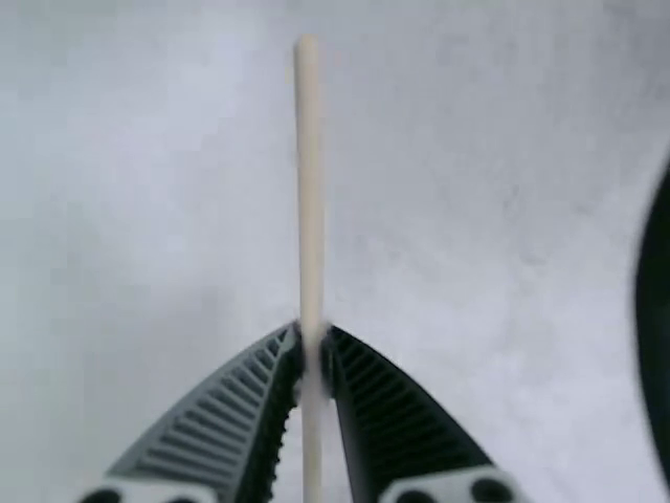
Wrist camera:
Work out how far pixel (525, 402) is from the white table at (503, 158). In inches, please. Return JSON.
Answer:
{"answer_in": 3.9}
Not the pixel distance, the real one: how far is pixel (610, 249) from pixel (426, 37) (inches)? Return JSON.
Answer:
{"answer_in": 3.8}
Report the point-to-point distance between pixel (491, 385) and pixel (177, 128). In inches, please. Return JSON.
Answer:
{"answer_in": 6.0}
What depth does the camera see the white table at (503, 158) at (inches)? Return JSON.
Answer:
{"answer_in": 6.2}
